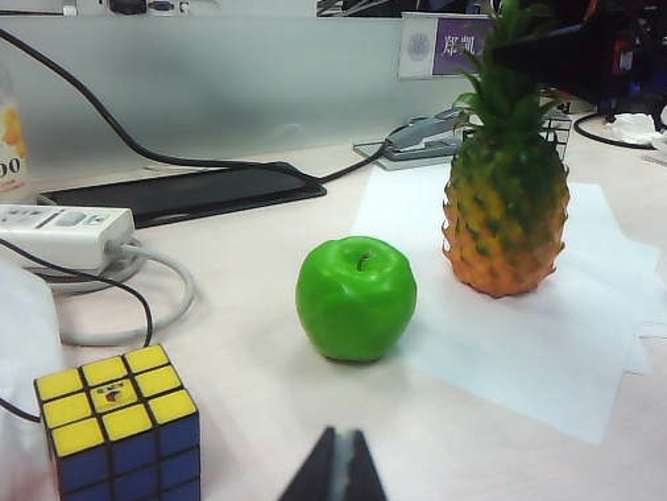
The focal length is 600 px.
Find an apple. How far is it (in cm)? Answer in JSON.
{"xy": [356, 295], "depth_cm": 36.2}
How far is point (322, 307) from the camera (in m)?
0.366
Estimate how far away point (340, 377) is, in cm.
38.1
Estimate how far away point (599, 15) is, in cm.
37.1
